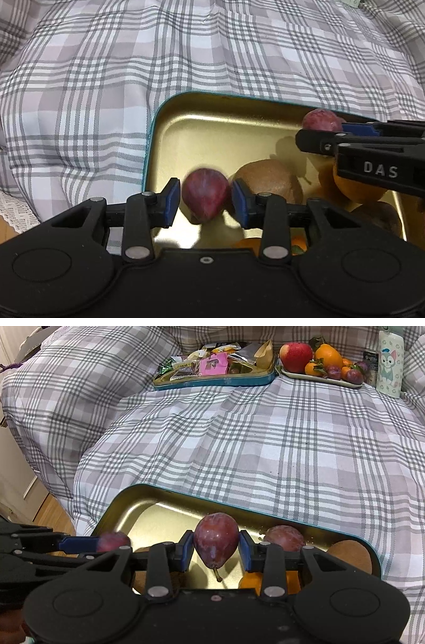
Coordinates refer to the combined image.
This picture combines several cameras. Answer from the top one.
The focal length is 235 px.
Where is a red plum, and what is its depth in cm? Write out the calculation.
Pixel: (204, 195)
Opposite edges: (193, 170), (219, 214)
Size in the image = √((219 − 193)² + (214 − 170)²) = 51 px
Actual size ≈ 3.2 cm
Depth = focal length × actual size / size in the image = 235 × 3.2 / 51 = 14.7 cm
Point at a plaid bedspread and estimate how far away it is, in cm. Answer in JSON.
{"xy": [173, 35], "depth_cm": 26.4}
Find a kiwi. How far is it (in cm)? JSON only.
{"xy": [269, 181], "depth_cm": 16.4}
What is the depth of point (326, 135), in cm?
15.8
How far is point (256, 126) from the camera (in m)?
0.244
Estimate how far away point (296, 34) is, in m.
0.319
